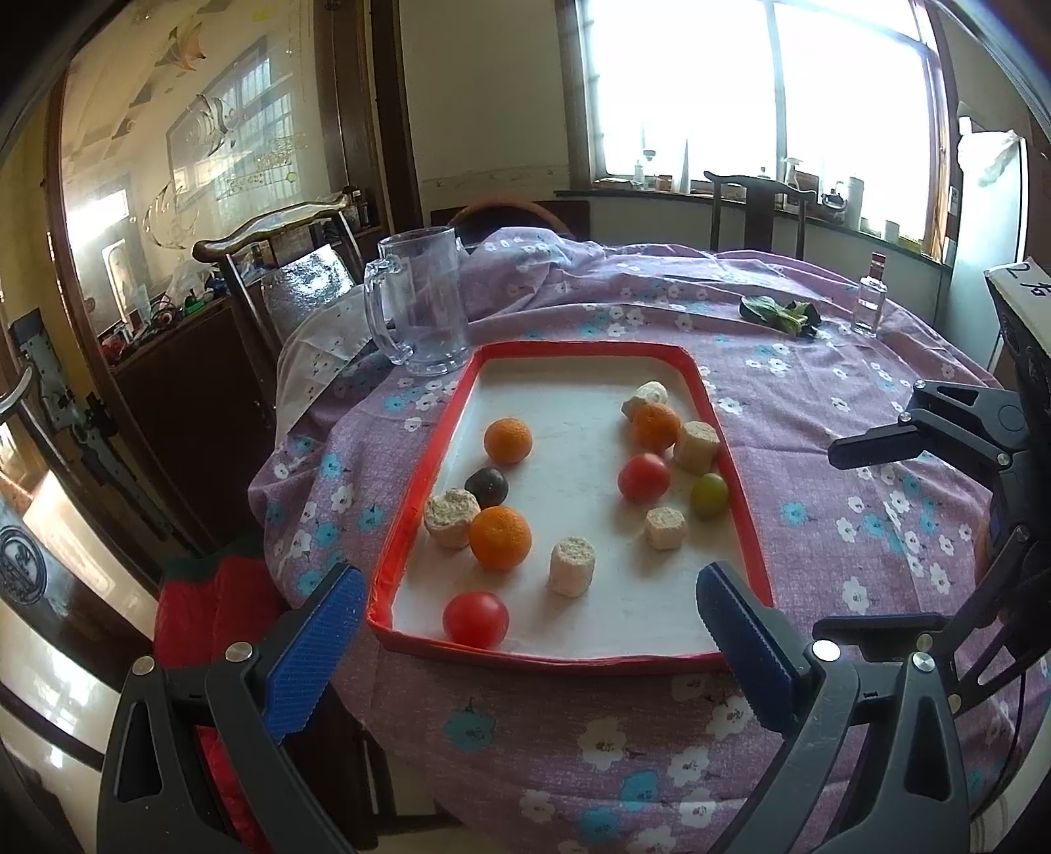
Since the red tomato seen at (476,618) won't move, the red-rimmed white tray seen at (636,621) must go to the left in the image to meet it.
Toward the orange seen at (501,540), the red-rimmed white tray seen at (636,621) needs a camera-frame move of 0.073 m left, 0.043 m up and 0.015 m forward.
